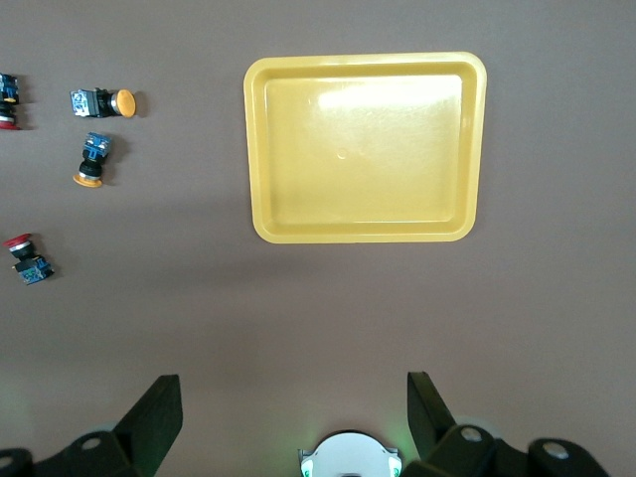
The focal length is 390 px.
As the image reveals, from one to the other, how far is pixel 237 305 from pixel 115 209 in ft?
0.820

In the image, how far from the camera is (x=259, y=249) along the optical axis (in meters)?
0.623

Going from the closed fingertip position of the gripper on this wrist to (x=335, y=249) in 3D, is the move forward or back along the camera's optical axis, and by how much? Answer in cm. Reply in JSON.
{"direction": "forward", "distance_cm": 45.3}

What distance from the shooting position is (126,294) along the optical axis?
0.654 meters

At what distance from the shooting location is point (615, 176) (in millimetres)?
568

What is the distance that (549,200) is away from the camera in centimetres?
58.2

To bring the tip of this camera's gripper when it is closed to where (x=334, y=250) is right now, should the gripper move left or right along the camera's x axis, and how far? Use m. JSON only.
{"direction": "right", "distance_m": 0.033}

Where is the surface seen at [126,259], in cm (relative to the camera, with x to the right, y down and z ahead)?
(-32.3, 3.3, 63.8)

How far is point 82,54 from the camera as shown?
55.6 cm

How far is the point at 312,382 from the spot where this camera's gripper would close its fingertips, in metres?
0.554

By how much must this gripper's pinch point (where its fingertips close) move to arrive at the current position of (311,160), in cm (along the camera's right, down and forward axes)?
(-0.3, -18.0, 42.0)

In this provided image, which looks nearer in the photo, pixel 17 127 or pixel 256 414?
pixel 17 127

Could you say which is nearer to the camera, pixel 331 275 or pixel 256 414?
pixel 331 275

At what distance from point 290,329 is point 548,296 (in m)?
0.428

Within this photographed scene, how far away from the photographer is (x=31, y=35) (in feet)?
1.810

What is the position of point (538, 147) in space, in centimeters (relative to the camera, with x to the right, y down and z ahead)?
(32.1, -13.6, 56.2)

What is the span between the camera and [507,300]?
627 mm

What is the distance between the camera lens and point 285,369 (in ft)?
2.226

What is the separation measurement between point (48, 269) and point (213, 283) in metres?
0.277

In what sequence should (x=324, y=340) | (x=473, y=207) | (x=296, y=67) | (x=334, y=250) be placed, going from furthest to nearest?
(x=324, y=340) → (x=334, y=250) → (x=473, y=207) → (x=296, y=67)

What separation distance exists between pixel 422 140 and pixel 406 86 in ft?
0.262

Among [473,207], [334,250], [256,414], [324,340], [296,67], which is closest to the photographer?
[296,67]

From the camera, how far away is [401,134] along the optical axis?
567 millimetres

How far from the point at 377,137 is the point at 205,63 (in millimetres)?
272

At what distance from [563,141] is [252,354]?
23.55 inches

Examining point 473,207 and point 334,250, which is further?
point 334,250

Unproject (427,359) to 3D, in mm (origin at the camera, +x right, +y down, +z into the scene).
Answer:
(185, 205, 661)
